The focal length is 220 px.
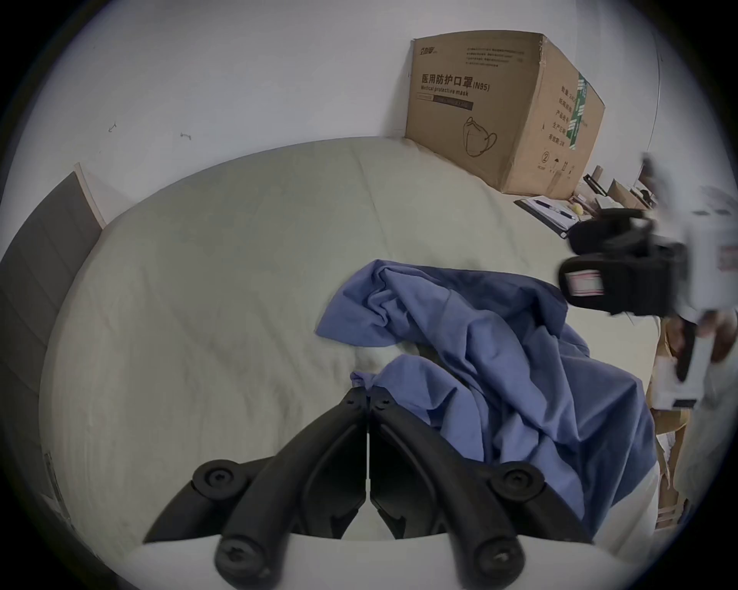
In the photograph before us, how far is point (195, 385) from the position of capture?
16.3 centimetres

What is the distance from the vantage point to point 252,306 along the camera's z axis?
0.226 meters

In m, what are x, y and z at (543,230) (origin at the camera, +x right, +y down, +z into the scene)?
(0.398, -0.151, 0.381)

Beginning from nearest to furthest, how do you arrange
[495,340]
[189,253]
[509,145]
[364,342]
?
[495,340]
[364,342]
[189,253]
[509,145]

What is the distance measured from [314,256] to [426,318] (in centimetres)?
17.1

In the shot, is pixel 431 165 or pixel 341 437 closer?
pixel 341 437

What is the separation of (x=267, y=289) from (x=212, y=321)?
0.256ft

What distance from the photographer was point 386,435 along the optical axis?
0.071 metres

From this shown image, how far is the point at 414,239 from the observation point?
0.309 meters

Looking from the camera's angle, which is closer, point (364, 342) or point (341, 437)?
point (341, 437)

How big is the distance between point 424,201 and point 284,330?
1.125 ft

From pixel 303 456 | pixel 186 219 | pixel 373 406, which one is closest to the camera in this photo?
pixel 303 456

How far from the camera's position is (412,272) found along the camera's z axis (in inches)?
9.36

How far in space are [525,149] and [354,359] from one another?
64.0 cm

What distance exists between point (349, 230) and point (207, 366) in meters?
0.260

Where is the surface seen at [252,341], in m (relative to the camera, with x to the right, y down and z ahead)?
(-0.119, 0.046, 0.200)

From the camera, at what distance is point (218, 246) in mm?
292

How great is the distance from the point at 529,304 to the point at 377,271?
0.167 m

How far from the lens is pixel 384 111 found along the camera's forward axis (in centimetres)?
71.7

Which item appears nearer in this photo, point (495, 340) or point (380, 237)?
point (495, 340)

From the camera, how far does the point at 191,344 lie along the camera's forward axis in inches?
7.46

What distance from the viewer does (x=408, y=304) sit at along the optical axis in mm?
195

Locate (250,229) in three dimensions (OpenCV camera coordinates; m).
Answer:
(-0.198, -0.110, 0.317)
